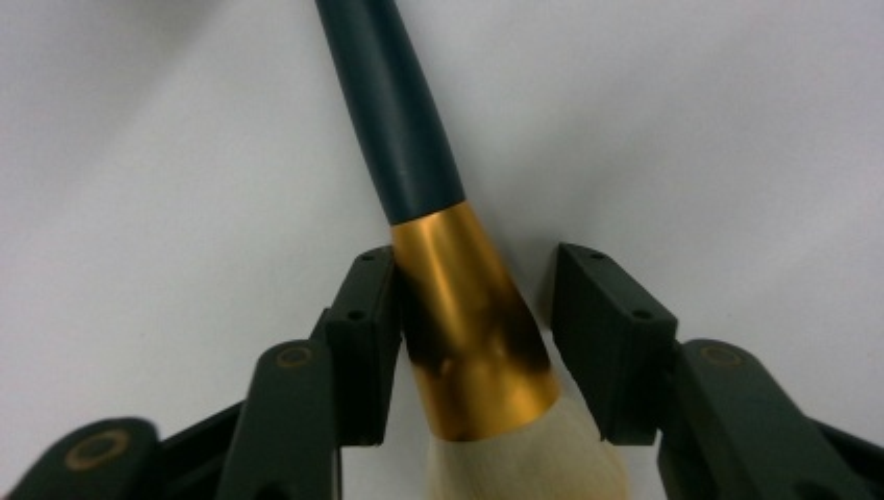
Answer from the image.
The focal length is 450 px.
Determine the physical width of the gold ferrule. Measure in cm. Answer: 2.3
how long is the gold ferrule actually, not in the image
Measure in cm. Answer: 4.1
What is the distance between the camera and the brush handle (cm)? Answer: 7.6
Distance of the gold ferrule at (476, 351) relative to the makeup brush at (518, 446) (cm)? Answer: 1.9
Please tell me the depth of the gold ferrule as seen from the camera. Measure in cm. Answer: 7.9
